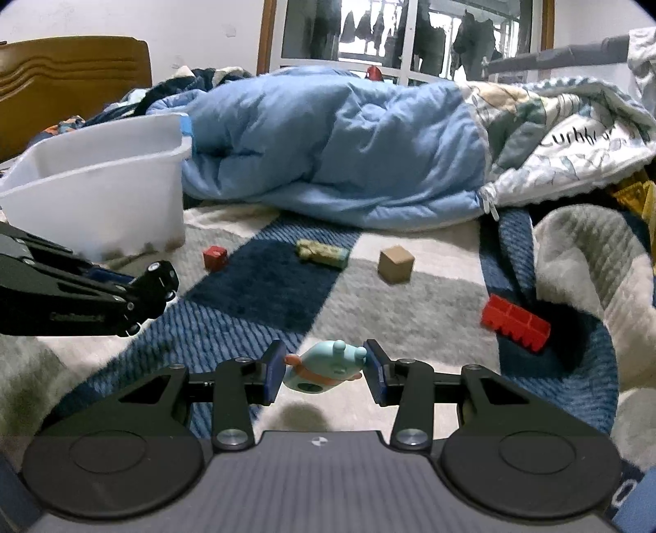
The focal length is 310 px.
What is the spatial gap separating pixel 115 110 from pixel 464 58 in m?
2.732

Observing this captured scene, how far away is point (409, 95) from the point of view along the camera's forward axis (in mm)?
406

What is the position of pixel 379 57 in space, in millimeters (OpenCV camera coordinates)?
(473, -1822, 2057)

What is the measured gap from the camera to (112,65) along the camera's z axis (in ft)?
3.488

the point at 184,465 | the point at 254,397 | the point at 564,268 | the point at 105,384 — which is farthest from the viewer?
the point at 564,268

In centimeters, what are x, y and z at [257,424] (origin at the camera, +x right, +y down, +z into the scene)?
(-4.2, 9.4, 17.6)

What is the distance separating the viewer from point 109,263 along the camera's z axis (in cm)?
31.4

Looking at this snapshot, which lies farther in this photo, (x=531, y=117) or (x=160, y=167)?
(x=531, y=117)

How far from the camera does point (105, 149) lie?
349 mm

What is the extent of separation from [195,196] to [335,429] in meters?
0.405

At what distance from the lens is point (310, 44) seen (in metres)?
2.076

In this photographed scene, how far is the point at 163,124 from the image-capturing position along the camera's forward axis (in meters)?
0.369

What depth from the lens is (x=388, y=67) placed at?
6.733 feet

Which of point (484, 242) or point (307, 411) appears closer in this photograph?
point (307, 411)

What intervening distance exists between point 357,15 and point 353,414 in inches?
115.04

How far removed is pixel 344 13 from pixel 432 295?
2.811 meters

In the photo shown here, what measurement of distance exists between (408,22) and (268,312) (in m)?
2.612

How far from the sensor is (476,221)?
1.342 ft

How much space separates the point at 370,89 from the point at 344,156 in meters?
0.131

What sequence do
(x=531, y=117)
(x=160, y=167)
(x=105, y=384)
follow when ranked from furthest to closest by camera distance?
1. (x=531, y=117)
2. (x=160, y=167)
3. (x=105, y=384)

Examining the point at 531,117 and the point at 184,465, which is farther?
the point at 531,117

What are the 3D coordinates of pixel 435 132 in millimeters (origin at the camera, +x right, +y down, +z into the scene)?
(163, -208, 390)

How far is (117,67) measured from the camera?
43.39 inches
